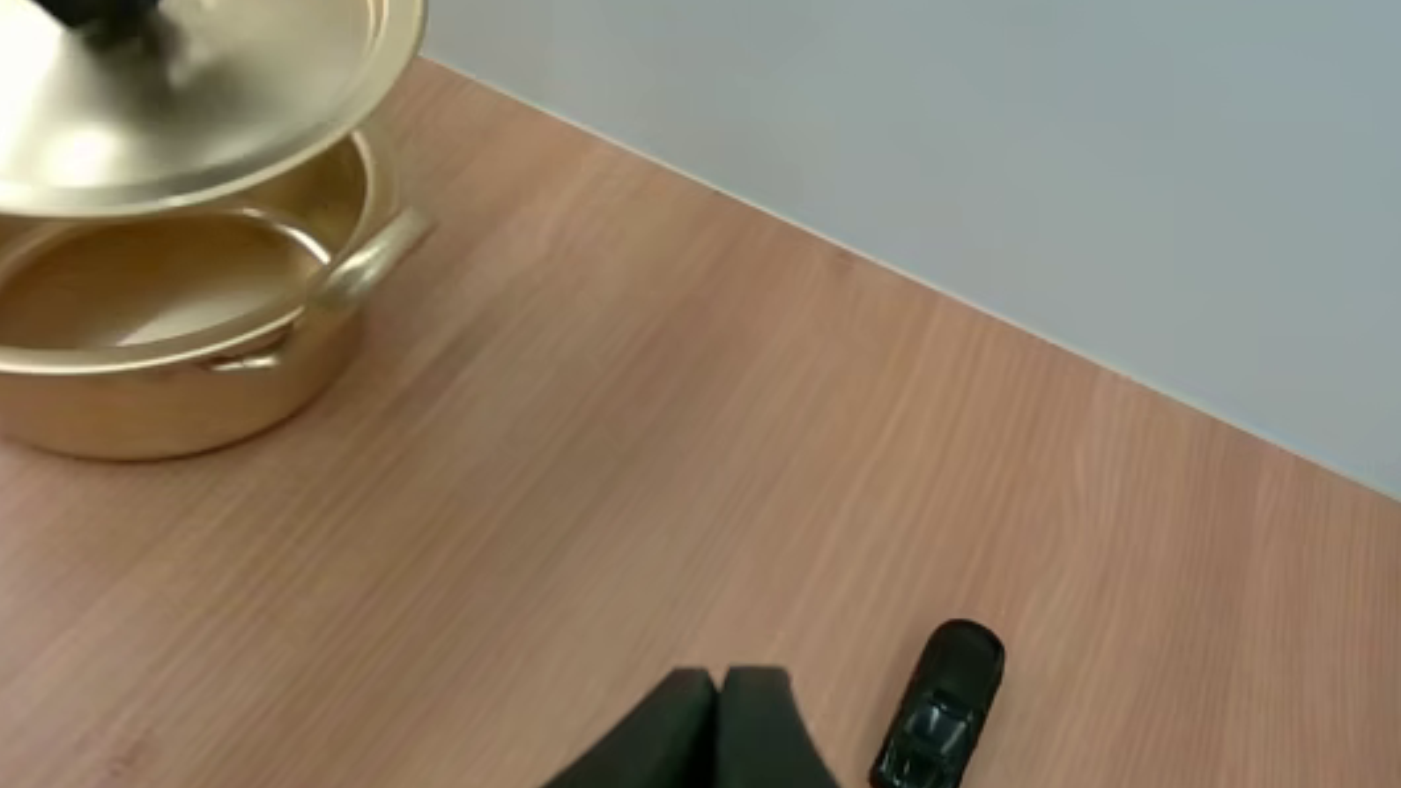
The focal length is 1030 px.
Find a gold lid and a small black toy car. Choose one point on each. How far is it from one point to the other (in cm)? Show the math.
Gold lid: at (286, 27), depth ≈ 30.4 cm
Small black toy car: at (937, 720), depth ≈ 32.6 cm
Gap across the image ≈ 29.0 cm
Depth gap = 32.6 − 30.4 = 2.2 cm
Straight-line distance = √(gap across the image² + depth gap²) = √(29.0² + 2.2²) = 29.1 cm
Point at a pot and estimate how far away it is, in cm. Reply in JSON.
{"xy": [138, 363], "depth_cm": 28.0}
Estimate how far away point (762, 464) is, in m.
0.395
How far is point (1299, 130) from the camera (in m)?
0.368
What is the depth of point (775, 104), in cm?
44.5
